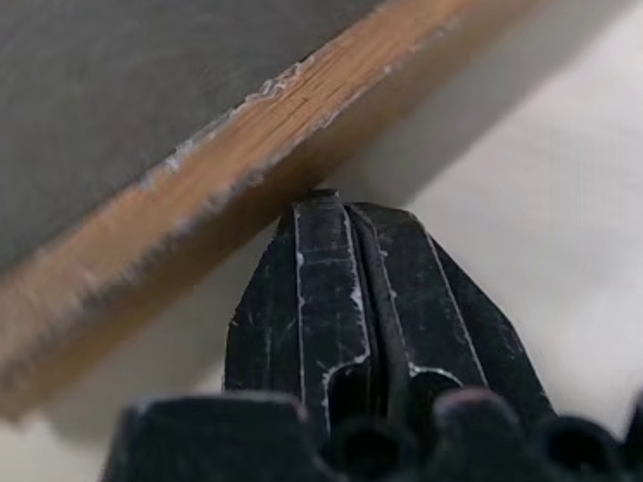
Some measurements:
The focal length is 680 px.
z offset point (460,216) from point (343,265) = 32mm
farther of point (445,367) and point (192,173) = point (192,173)
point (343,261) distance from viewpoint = 80mm
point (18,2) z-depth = 101mm
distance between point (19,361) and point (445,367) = 50mm
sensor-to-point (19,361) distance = 81mm
